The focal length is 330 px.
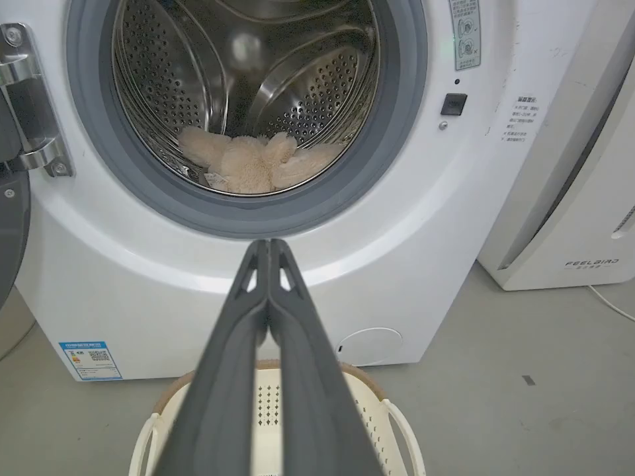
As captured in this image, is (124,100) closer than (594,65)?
Yes

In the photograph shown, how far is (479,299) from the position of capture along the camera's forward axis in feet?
2.68

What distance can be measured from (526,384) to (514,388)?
0.03 meters

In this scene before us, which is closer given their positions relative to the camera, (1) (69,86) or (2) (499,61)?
(1) (69,86)

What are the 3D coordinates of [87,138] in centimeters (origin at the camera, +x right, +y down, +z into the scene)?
(-23.1, -10.1, 29.3)

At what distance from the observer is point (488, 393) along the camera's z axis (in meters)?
0.62

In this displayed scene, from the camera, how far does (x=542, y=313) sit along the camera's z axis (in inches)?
31.63

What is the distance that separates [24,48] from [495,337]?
0.88 meters

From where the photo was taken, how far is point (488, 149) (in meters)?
0.36

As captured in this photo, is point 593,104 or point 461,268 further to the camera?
point 593,104

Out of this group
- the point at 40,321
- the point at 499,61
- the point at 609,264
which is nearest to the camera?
the point at 499,61

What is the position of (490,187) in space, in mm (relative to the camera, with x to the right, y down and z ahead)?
(199, -59, 397)

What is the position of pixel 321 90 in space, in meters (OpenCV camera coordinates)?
(0.006, -0.313, 0.680)

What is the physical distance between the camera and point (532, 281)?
821 mm

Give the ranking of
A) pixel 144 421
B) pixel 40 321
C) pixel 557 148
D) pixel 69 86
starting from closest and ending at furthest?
pixel 69 86 < pixel 40 321 < pixel 144 421 < pixel 557 148

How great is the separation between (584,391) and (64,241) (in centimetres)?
89.9

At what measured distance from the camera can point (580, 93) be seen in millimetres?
604

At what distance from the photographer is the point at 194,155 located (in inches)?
18.74

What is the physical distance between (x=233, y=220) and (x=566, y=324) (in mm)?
799

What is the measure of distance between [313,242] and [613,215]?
66.8cm

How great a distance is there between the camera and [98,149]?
0.976ft

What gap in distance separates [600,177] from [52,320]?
0.94 m

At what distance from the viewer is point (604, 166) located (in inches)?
24.31
